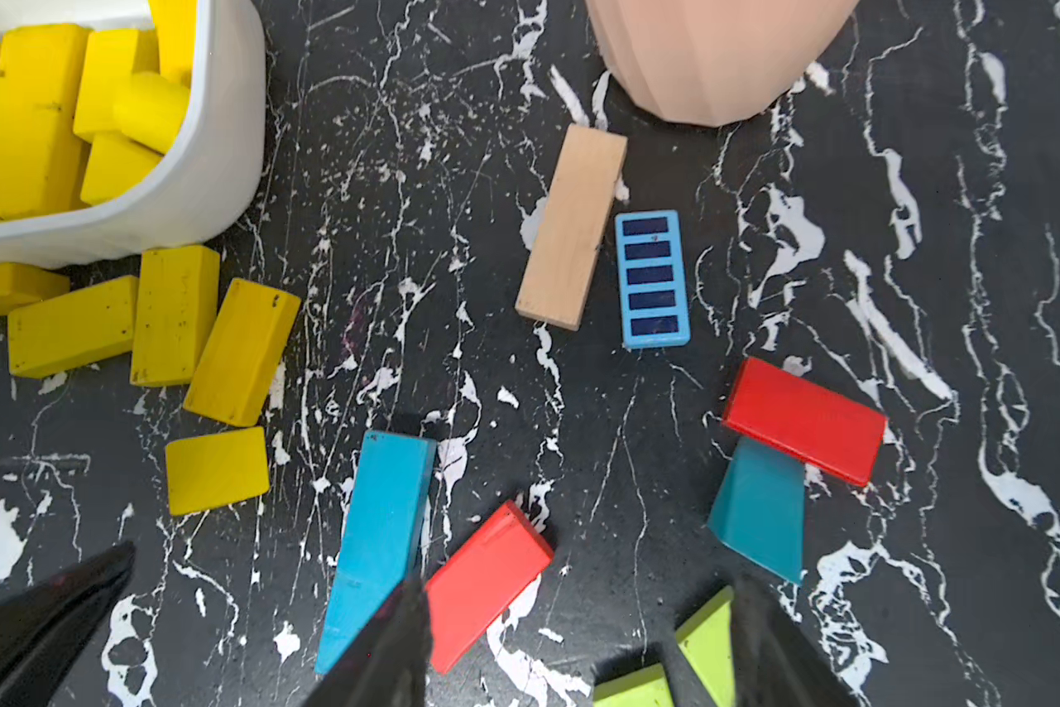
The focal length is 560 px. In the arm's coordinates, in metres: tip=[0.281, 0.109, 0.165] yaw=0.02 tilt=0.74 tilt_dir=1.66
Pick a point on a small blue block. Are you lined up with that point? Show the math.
Small blue block: pixel (756, 517)
Spot straight below the gripper: (607, 515)
Offset right in the image ≈ 0.058 m
Offset up in the image ≈ 0.002 m
Image right, in the arm's axes = (cos(yaw), sin(yaw)) = (cos(0.02), sin(0.02)) = (1.000, 0.020)
Image up, in the arm's axes = (-sin(yaw), cos(yaw)) = (-0.020, 1.000)
Move = offset right × image right + offset up × image up = 0.058 × (1.000, 0.020) + 0.002 × (-0.020, 1.000) = (0.058, 0.003) m
Target = tip + move = (0.281, 0.109) + (0.058, 0.003) = (0.339, 0.112) m
Distance to move = √(0.058² + 0.003²) = 0.058 m
Lined up (within 0.02 m)? 0.058 ≥ 0.02, so no
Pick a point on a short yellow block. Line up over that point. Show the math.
Short yellow block: pixel (243, 352)
Spot straight below the gripper: (607, 515)
Offset right in the image ≈ -0.167 m
Offset up in the image ≈ 0.065 m
Image right, in the arm's axes = (cos(yaw), sin(yaw)) = (cos(0.02), sin(0.02)) = (1.000, 0.020)
Image up, in the arm's axes = (-sin(yaw), cos(yaw)) = (-0.020, 1.000)
Move = offset right × image right + offset up × image up = -0.167 × (1.000, 0.020) + 0.065 × (-0.020, 1.000) = (-0.168, 0.062) m
Target = tip + move = (0.281, 0.109) + (-0.168, 0.062) = (0.113, 0.171) m
Distance to move = √((-0.168)² + 0.062²) = 0.179 m
Lined up to begin with (within 0.02 m)? 0.179 ≥ 0.02, so no
